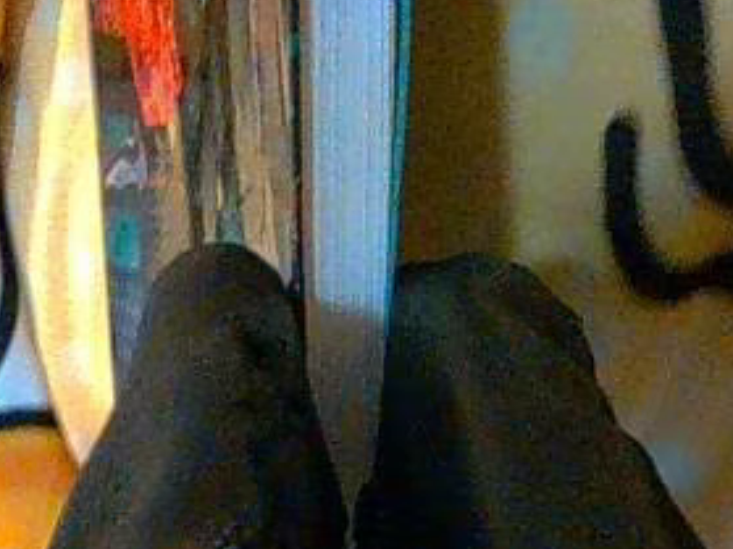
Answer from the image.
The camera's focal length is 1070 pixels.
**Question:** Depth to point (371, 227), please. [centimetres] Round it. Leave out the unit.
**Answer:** 8

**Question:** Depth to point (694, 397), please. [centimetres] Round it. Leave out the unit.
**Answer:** 11

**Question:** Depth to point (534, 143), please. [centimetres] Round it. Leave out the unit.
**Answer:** 11

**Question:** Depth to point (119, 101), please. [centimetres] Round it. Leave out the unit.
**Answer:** 20

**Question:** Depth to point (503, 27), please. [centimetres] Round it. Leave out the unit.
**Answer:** 11

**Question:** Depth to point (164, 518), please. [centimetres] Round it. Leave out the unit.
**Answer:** 6

